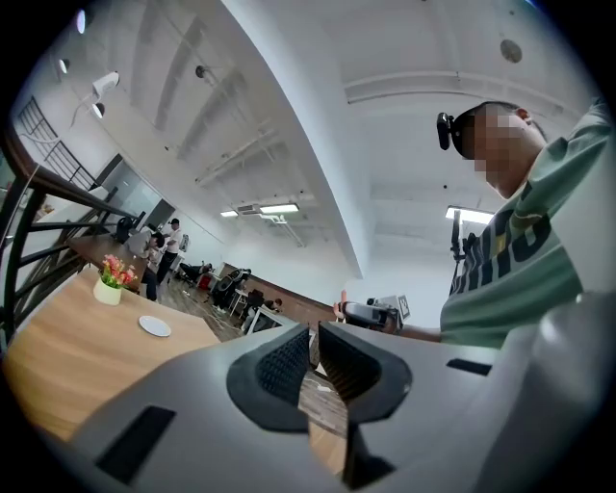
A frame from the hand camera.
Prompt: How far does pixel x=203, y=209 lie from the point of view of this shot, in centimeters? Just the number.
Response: 504.1

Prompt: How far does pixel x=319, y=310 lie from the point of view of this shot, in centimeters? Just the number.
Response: 331.7

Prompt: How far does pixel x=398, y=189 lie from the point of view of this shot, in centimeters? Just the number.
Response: 223.7

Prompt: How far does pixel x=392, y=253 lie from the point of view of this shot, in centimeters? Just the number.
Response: 305.0

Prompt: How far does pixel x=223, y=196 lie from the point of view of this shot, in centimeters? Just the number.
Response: 487.6

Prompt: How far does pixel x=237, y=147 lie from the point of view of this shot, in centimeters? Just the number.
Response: 278.2

